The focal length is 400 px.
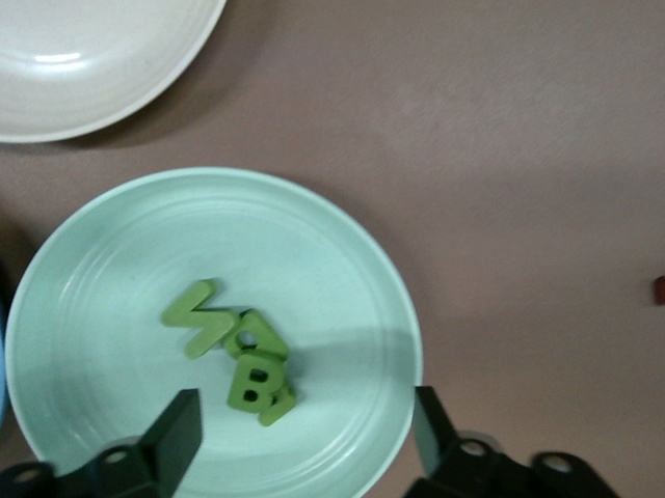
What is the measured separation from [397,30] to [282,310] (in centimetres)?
15.3

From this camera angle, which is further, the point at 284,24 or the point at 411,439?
the point at 411,439

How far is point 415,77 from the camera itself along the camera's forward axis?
200mm

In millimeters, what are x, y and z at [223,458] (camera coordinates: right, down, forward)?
(-62, 117, 225)

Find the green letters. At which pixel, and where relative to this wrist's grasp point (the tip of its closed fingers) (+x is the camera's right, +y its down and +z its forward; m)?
[237,356], offset (-0.039, -0.005, 0.043)

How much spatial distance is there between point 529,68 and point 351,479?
233 millimetres

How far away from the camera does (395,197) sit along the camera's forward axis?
0.690 feet

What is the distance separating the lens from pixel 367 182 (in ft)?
0.683

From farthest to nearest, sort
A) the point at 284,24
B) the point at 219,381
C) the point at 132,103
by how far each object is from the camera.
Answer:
the point at 219,381 → the point at 284,24 → the point at 132,103

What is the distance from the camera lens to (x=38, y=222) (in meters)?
0.203

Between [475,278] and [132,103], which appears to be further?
[475,278]

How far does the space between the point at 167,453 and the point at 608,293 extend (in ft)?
0.765

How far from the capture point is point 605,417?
9.41 inches

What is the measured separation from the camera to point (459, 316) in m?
0.223

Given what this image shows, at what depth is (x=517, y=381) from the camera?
0.761 ft

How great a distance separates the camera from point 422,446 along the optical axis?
0.134 metres

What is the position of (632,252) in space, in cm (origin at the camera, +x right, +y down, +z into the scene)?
(16.6, 0.1, 22.1)

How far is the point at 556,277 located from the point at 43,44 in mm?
283
